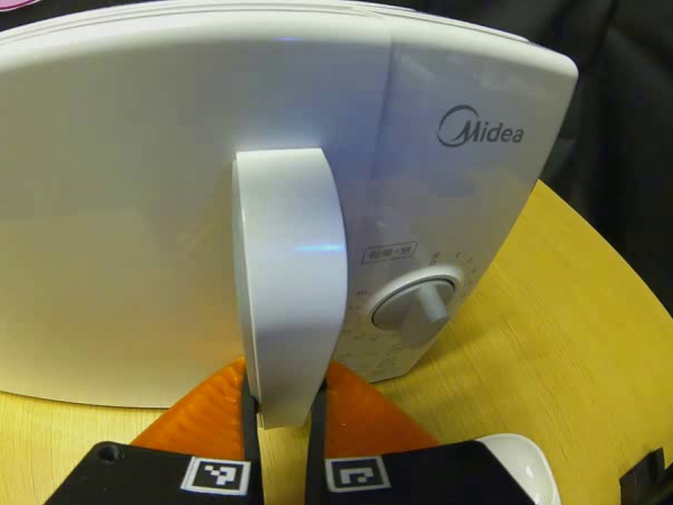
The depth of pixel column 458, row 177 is 9.6 cm.
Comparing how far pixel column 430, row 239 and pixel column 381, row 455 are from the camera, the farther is pixel column 430, row 239.
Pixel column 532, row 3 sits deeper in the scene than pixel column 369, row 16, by 32.7 cm.
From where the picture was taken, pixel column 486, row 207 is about 10.9 cm away.
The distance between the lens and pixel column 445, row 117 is 7.9 cm.
